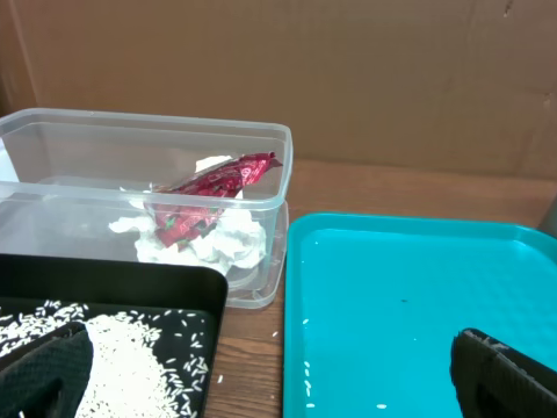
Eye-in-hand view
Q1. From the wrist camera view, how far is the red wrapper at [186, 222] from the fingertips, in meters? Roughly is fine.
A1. It measures 0.21 m.

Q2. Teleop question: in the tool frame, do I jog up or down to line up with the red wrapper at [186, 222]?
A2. Move the gripper down.

